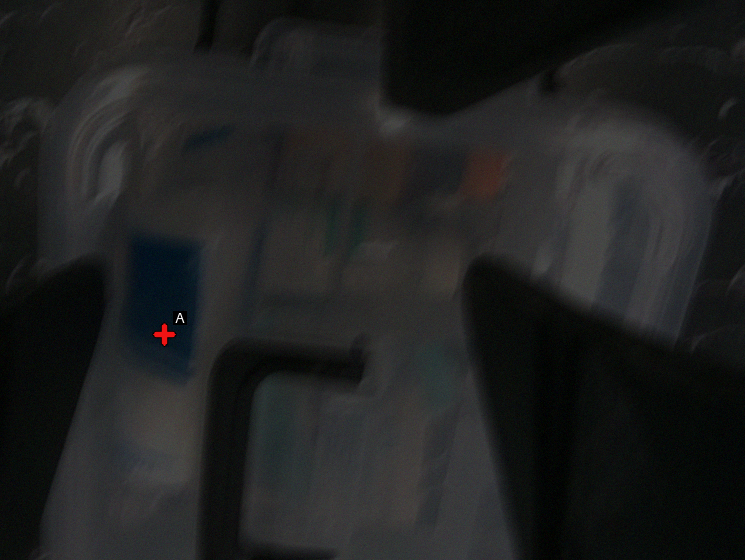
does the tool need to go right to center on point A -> no
